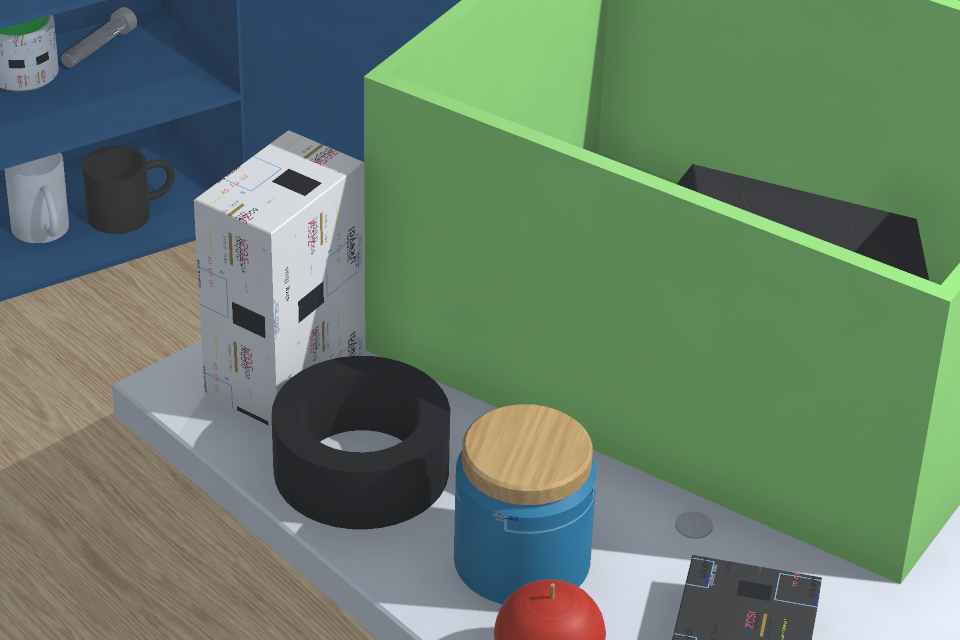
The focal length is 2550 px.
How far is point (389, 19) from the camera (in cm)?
294.9
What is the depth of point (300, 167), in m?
1.616
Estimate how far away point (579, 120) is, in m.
1.865
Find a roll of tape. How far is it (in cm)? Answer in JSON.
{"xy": [361, 475], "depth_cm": 156.1}
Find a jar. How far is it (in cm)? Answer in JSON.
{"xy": [523, 500], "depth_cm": 148.2}
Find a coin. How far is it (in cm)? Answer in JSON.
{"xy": [694, 525], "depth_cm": 159.6}
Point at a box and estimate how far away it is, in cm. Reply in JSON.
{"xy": [280, 270], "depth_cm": 158.6}
